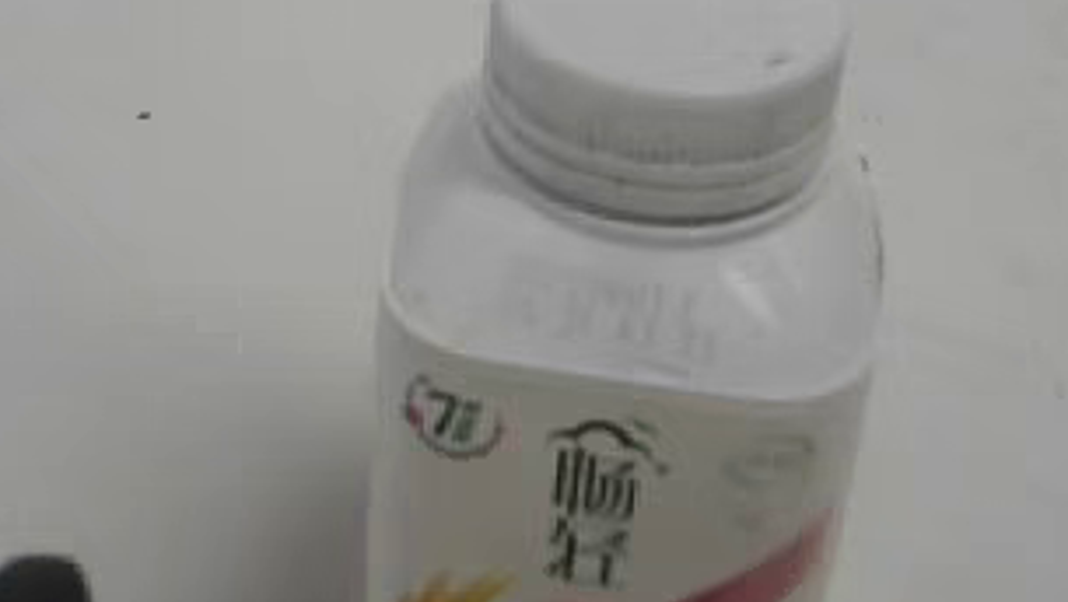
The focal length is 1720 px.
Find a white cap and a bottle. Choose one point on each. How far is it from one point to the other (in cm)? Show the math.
White cap: pixel (660, 54), depth ≈ 17.6 cm
Bottle: pixel (635, 253), depth ≈ 17.9 cm
Offset across the image ≈ 2.1 cm
Depth offset = 17.9 - 17.6 = 0.3 cm
Total distance = √(offset across the image² + depth offset²) = √(2.1² + 0.3²) = 2.1 cm
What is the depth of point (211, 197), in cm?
34.0
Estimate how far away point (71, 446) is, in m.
0.286
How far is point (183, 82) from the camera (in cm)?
37.0
